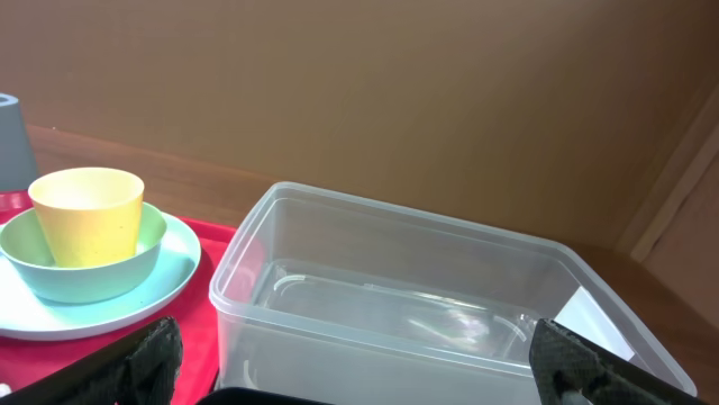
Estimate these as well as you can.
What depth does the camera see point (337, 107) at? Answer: 0.562 metres
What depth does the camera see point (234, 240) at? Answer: 0.259 metres
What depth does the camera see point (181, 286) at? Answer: 0.312 metres
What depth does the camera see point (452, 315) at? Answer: 0.391 metres
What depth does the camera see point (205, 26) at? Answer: 0.519 metres
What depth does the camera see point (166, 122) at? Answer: 0.583 metres
